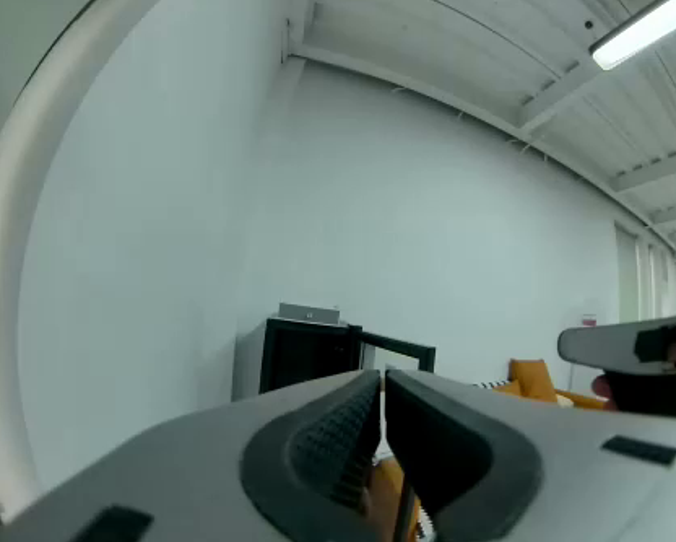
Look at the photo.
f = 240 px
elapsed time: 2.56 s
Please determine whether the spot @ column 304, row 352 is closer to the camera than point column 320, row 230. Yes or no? yes
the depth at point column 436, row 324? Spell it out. one hundred forty-seven centimetres
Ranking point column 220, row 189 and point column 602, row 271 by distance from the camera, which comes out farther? point column 602, row 271
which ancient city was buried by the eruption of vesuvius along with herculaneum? pompeii
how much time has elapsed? 2.56 seconds have elapsed.
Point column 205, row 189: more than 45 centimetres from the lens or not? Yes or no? yes
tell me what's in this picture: a gripper's dark fingertips point into a white-walled room with a boxy dark-fronted unit, some orange cushions and a beamed ceiling with a light.
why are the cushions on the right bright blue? they're not blue, they're orange
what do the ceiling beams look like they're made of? they look like they're made of white-painted metal.
